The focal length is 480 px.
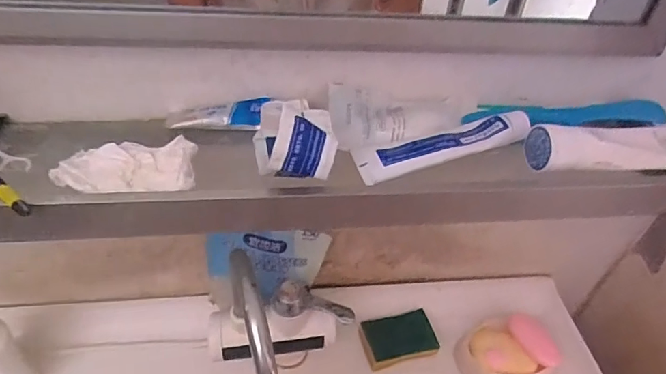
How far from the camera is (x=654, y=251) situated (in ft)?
2.117

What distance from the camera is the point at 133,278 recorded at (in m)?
0.641

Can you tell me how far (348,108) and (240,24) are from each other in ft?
0.394

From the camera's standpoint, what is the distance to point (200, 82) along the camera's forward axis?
0.443 m

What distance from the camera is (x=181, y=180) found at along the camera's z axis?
38.7 centimetres

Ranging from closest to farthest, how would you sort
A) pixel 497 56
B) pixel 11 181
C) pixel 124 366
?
pixel 11 181, pixel 497 56, pixel 124 366

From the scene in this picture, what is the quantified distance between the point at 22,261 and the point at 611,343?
832 millimetres

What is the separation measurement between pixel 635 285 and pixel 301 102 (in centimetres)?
55.5

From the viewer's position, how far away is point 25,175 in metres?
0.394

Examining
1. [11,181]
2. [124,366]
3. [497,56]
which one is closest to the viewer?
[11,181]

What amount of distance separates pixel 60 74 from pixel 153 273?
293 millimetres

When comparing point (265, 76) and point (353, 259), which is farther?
point (353, 259)

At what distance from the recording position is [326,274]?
66.6 cm

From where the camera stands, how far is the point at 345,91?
45.3 cm

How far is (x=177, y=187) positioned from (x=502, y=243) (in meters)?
0.490

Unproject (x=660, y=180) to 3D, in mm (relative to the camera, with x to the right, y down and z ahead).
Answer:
(310, -6, 454)

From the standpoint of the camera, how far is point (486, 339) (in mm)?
637

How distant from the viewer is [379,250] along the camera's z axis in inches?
25.89

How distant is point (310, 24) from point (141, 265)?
383 millimetres

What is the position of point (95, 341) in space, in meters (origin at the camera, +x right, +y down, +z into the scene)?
(-0.325, 0.211, 0.656)

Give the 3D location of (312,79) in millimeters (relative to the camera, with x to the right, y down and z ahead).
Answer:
(-19, -101, 453)

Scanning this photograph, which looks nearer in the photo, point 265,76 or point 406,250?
point 265,76

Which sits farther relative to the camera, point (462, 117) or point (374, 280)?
point (374, 280)
